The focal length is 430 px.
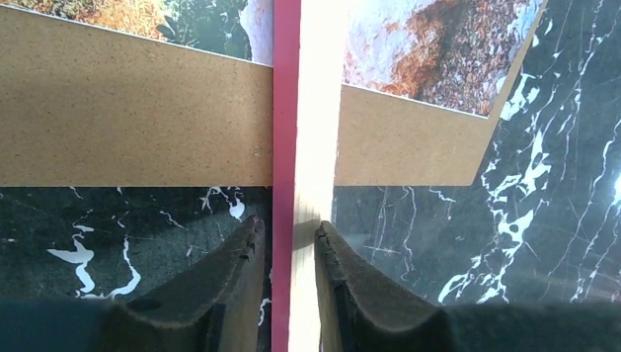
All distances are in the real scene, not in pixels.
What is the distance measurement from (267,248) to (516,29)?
13.6 centimetres

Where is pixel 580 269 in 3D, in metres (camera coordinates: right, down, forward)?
(0.192, 0.066, 0.309)

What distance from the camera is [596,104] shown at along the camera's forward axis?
22.9cm

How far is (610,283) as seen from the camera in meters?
0.343

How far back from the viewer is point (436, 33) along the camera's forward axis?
0.522ft

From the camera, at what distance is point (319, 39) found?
0.446 ft

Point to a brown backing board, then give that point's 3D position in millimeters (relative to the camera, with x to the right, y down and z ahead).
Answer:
(80, 111), at (-66, -18, 118)

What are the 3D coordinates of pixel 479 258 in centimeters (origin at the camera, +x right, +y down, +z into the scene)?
(9.6, 4.7, 24.6)

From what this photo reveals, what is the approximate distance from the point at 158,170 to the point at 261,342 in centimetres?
10.3

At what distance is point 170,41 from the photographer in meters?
0.120

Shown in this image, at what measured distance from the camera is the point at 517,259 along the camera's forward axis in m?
0.265

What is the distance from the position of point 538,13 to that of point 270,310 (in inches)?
6.71

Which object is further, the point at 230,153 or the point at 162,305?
the point at 230,153

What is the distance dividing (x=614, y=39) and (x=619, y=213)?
5.50 inches

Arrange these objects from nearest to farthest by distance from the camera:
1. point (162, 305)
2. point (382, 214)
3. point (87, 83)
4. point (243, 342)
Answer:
point (162, 305)
point (243, 342)
point (87, 83)
point (382, 214)

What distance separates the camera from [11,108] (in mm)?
111

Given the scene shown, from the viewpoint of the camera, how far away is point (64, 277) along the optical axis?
0.142 metres

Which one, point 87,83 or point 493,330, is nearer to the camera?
point 493,330
